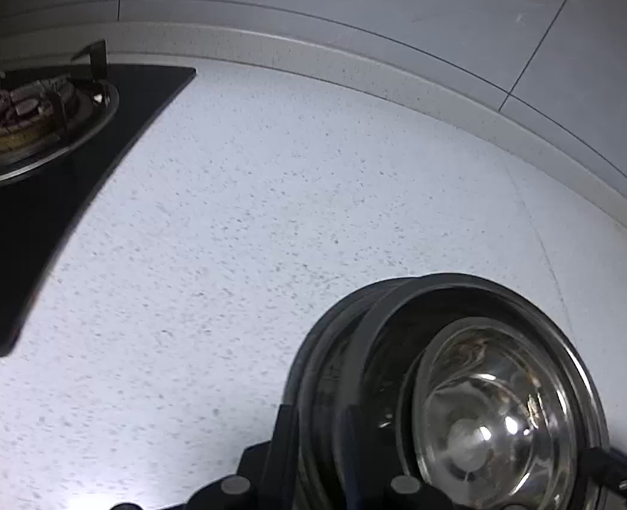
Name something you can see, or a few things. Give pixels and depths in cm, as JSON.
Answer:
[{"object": "wide steel plate", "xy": [582, 370], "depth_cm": 18.1}, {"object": "speckled counter", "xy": [265, 250], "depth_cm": 24.9}, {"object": "steel bowl", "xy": [486, 412], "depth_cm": 18.8}]

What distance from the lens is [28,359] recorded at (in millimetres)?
156

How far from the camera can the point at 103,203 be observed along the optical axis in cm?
24.3

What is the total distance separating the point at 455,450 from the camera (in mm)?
174

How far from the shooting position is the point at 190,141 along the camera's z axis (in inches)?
12.37

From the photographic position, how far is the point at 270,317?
0.708ft

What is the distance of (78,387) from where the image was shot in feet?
0.513

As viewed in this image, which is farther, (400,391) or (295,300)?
(295,300)

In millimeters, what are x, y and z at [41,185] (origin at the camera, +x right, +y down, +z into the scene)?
(-219, -68, 235)

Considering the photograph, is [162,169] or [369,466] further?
[162,169]

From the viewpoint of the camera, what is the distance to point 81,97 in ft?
1.024

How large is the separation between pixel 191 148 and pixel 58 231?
0.457 feet

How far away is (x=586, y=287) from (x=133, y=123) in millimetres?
522

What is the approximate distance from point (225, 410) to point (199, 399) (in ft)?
0.048

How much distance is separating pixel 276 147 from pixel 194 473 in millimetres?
279

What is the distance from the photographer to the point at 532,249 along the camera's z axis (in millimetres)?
352

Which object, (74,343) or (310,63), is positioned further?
(310,63)

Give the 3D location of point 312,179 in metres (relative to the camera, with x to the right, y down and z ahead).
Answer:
(-0.001, -0.066, 0.314)
